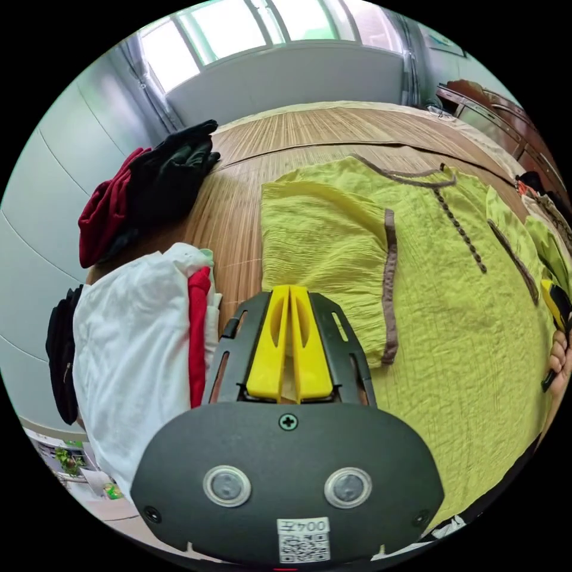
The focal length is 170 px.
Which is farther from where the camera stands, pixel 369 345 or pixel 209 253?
pixel 209 253

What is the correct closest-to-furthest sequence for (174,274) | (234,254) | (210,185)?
(174,274), (234,254), (210,185)

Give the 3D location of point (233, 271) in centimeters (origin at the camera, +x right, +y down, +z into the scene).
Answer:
(-9.2, -3.4, 27.7)

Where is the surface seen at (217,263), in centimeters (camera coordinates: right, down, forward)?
(-13.0, -5.2, 29.5)

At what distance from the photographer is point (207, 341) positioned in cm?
19.4

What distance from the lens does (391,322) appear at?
0.172 meters

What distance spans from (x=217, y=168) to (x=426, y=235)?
2.131 feet

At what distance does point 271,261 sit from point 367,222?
159mm

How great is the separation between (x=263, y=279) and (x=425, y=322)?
231 mm

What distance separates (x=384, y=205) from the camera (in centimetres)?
26.4

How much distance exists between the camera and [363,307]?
0.188 meters

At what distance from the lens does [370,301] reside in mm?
190

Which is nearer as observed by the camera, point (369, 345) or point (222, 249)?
point (369, 345)

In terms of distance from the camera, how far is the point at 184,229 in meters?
0.370

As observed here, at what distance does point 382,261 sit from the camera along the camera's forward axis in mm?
212

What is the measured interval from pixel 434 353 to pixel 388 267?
13.2cm

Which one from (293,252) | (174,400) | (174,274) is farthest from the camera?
(293,252)

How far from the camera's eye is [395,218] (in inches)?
9.57

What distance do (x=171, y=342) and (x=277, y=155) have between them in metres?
0.548

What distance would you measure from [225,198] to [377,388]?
1.600ft

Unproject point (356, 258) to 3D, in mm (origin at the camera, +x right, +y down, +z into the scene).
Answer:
(95, -46, 218)

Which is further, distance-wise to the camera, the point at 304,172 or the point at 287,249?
the point at 304,172

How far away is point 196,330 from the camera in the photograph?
18.4cm
